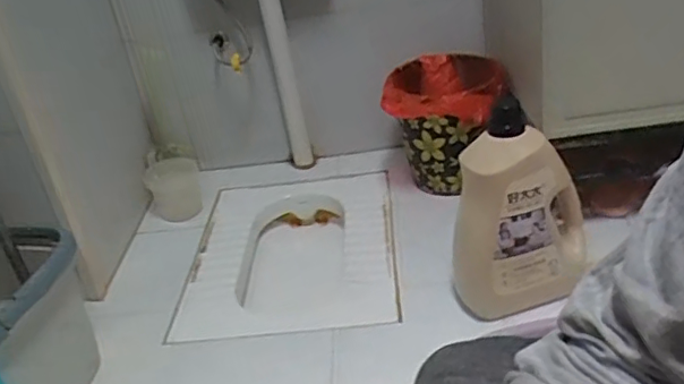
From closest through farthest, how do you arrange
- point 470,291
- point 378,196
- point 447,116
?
point 470,291, point 447,116, point 378,196

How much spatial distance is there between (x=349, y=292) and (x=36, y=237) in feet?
1.830

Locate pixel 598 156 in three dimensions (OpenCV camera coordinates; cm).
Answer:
(47.9, -6.6, 119.7)

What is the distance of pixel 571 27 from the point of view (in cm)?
104.4

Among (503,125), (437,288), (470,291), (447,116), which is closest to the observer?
(503,125)

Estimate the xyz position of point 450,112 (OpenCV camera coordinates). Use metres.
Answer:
(0.220, -0.161, 1.303)

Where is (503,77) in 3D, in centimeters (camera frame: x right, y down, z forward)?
(33.4, -23.7, 132.8)

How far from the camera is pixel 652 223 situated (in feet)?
1.049

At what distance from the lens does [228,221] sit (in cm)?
149.3

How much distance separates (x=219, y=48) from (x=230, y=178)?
0.376 metres

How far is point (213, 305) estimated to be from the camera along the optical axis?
1296 millimetres

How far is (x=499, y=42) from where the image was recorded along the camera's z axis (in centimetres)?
127.8

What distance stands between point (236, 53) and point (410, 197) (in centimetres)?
50.0

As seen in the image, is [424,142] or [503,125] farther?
[424,142]

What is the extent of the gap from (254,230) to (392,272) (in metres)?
0.428

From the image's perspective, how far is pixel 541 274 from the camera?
1.074 metres

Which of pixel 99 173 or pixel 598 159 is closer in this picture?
pixel 598 159

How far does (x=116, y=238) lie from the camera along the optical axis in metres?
1.433

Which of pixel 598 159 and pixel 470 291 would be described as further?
pixel 598 159

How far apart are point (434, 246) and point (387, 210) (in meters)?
0.219

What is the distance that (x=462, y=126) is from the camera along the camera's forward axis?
1355 mm

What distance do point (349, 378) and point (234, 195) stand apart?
2.001ft

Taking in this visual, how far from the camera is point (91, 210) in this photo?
1.369 m
